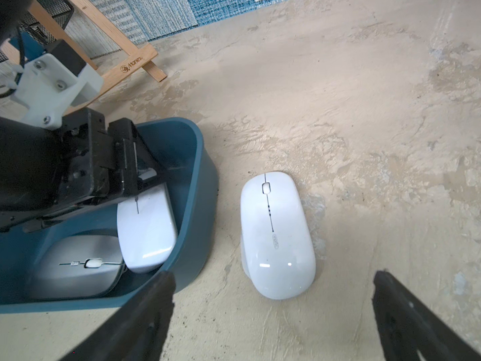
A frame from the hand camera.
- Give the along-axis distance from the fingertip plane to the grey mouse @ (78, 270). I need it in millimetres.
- 88 mm.
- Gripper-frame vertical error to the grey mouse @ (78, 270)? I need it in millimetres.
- 104 mm down.
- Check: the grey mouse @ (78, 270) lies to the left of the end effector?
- Yes.
